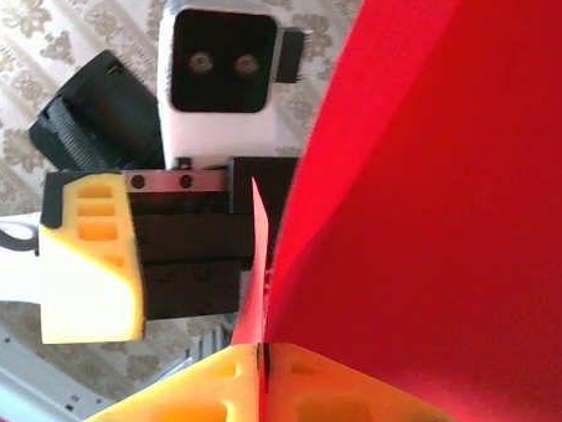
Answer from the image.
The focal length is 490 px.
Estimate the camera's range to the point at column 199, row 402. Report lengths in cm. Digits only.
7.1
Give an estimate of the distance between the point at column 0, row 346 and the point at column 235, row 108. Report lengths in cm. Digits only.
36.5
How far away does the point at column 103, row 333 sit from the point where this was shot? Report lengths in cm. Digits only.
13.1
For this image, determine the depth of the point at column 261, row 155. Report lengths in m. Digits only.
0.218
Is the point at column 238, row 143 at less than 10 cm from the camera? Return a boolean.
false
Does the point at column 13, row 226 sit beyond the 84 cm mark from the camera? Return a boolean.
false
